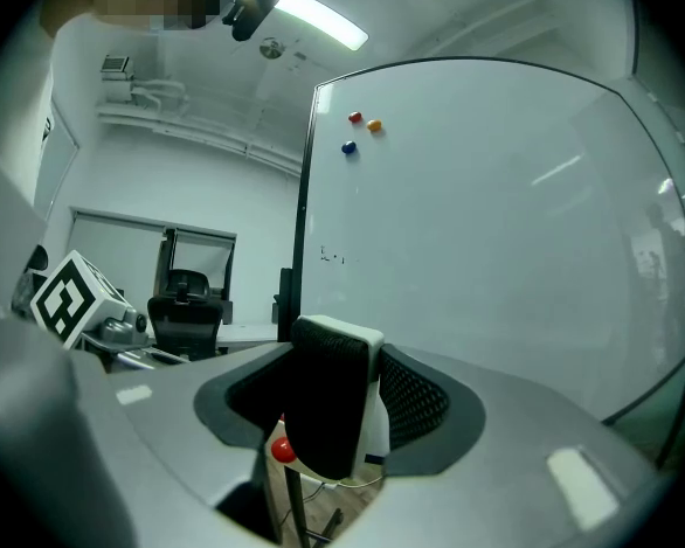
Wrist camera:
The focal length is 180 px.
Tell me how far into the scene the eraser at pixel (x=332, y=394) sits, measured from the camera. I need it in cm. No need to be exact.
The eraser at pixel (x=332, y=394) sits 10 centimeters from the camera.
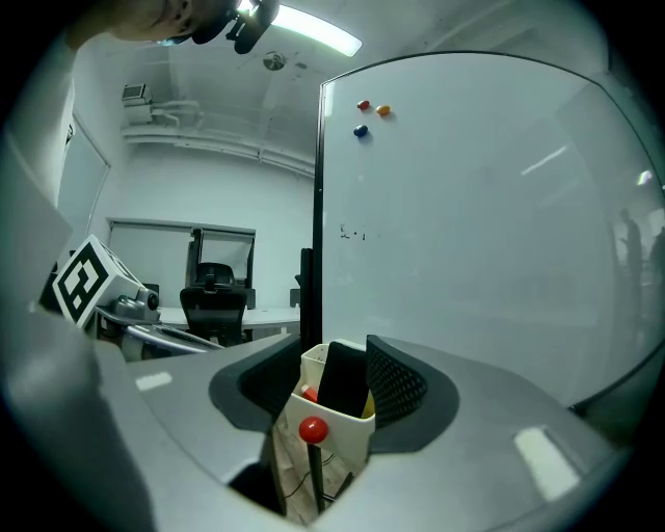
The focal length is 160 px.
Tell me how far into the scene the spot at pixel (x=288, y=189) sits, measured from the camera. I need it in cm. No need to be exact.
The spot at pixel (x=288, y=189) sits 223 centimeters from the camera.
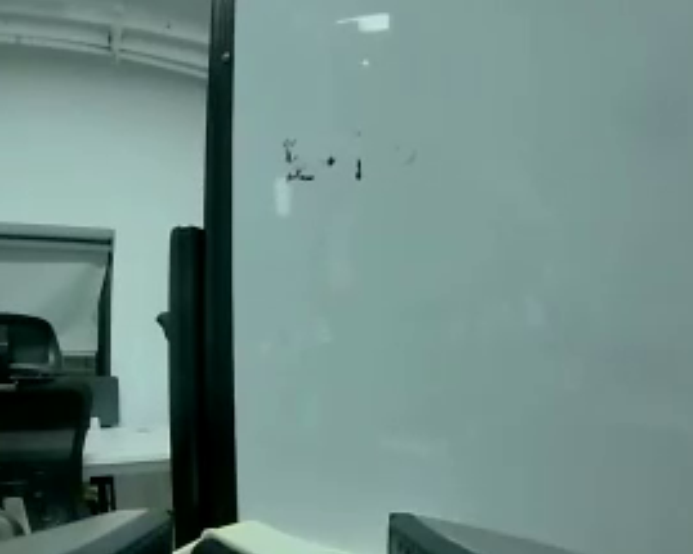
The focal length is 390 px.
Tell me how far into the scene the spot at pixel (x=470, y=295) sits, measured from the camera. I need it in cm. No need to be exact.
The spot at pixel (x=470, y=295) sits 15 centimeters from the camera.
